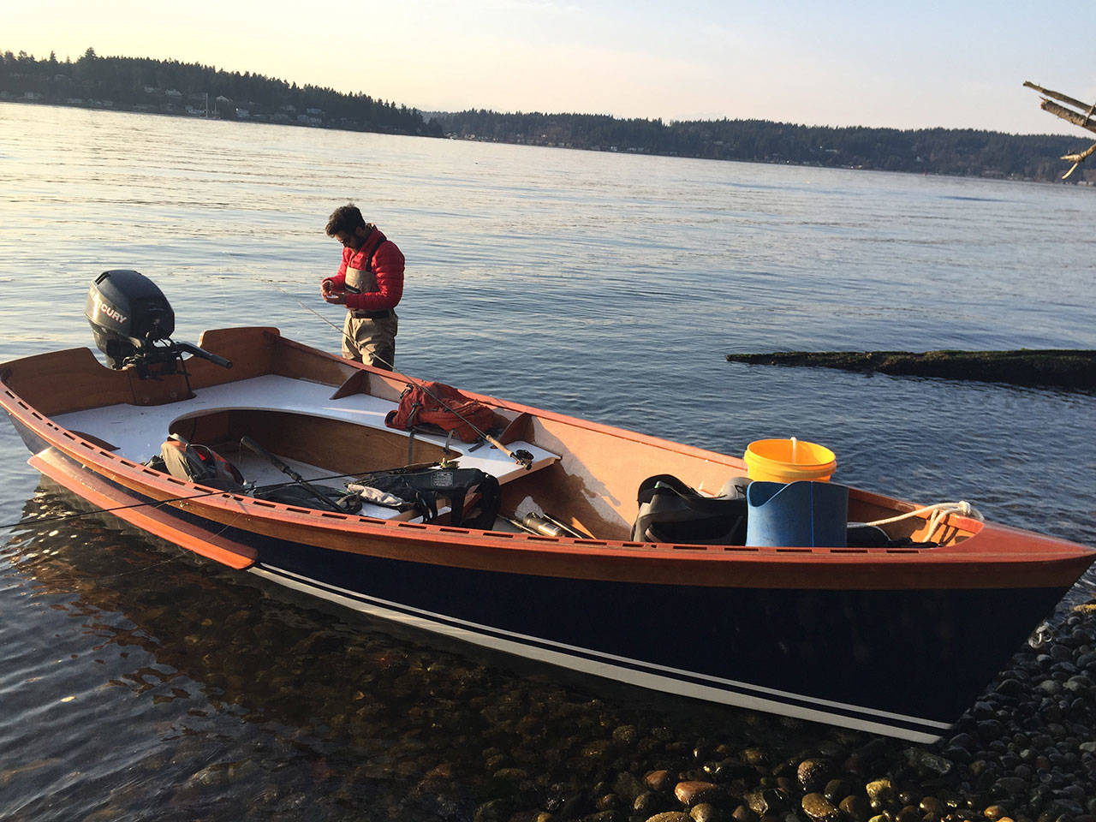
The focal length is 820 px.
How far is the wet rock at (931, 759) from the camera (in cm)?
531.2
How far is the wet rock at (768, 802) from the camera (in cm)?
499.6
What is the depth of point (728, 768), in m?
5.293
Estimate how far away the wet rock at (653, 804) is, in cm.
498.0
